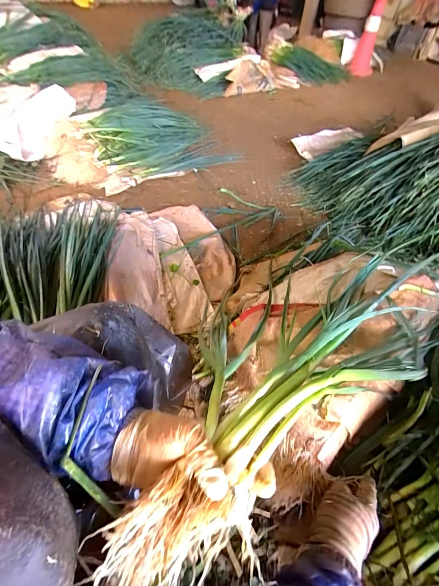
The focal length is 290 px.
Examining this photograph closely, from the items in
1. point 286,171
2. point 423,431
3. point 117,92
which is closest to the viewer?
point 423,431

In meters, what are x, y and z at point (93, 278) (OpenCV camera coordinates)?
(-0.393, -0.045, 0.904)

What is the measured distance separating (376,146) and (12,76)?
1.841 meters

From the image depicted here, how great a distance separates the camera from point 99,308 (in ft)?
1.322

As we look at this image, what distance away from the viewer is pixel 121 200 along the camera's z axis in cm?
123.7

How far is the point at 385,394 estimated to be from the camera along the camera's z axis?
0.521 metres

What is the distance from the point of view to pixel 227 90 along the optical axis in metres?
1.953

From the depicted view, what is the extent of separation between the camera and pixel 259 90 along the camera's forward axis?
7.194 feet

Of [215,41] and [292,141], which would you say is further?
[215,41]

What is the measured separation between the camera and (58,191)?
125.7cm

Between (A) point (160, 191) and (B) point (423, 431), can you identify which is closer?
(B) point (423, 431)

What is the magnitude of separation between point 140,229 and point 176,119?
2.981 feet

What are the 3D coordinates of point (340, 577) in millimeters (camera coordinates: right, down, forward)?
(118, 279, 285)

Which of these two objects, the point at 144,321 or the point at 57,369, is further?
the point at 144,321

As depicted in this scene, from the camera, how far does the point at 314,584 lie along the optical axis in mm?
280

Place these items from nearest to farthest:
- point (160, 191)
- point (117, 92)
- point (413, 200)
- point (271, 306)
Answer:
1. point (271, 306)
2. point (413, 200)
3. point (160, 191)
4. point (117, 92)

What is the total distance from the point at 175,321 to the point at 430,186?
38.49 inches

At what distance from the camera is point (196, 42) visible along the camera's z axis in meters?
2.159

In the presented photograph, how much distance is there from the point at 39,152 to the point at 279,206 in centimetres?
114.1

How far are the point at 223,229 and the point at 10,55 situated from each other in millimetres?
1584

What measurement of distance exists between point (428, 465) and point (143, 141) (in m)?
1.620

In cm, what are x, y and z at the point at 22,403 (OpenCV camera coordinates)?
(-18.4, 10.3, 27.1)

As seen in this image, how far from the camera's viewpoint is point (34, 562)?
0.191 meters
